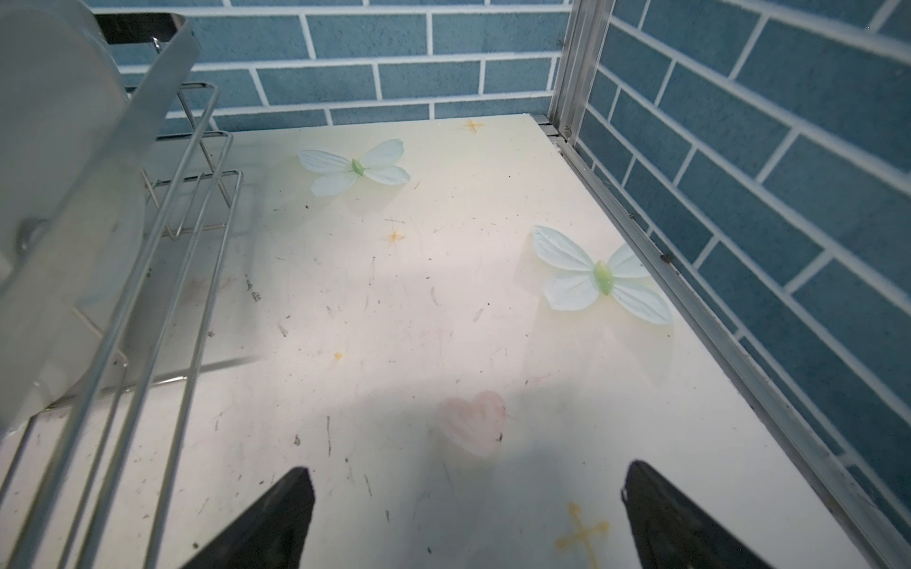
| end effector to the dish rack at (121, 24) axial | 18 centimeters |
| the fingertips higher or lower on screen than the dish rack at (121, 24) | lower |
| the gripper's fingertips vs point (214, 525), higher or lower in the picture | higher |
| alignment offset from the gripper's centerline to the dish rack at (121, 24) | 20 centimeters left, then 14 centimeters up |
